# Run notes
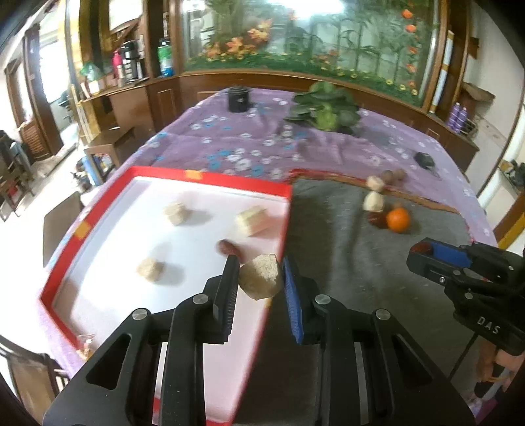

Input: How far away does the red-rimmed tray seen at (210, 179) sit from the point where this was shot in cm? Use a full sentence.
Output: From the look of it, the red-rimmed tray seen at (210, 179) is 26.4 centimetres from the camera.
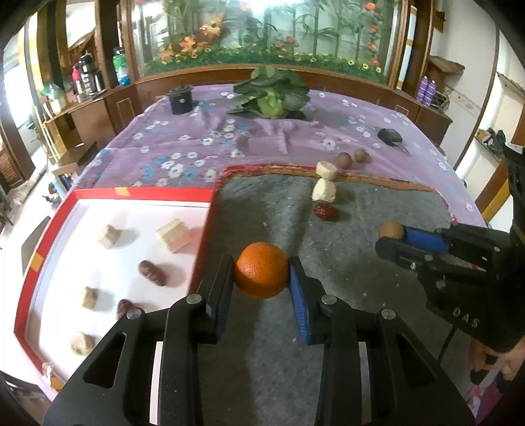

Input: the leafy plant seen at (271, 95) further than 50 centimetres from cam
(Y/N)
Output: N.
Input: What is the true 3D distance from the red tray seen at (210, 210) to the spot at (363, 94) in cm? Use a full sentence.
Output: Going straight from the red tray seen at (210, 210) to the spot at (363, 94) covers 143.6 centimetres.
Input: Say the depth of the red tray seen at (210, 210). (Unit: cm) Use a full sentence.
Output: Seen from the camera, the red tray seen at (210, 210) lies at a depth of 19.5 centimetres.
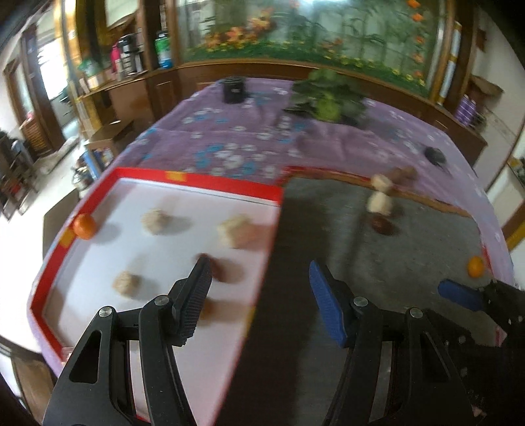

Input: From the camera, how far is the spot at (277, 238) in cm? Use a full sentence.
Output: The spot at (277, 238) is at a depth of 20.6 centimetres.
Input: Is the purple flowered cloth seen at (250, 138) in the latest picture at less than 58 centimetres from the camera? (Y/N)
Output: Y.
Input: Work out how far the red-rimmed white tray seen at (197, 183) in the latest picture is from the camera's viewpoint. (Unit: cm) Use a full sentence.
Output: The picture puts the red-rimmed white tray seen at (197, 183) in the latest picture at a depth of 23.7 centimetres.
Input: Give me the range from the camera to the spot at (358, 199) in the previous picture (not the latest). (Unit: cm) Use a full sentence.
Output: From where the picture was taken, the spot at (358, 199) in the previous picture (not the latest) is about 24.8 centimetres away.
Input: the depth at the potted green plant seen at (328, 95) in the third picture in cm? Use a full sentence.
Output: The potted green plant seen at (328, 95) in the third picture sits 33.5 centimetres from the camera.
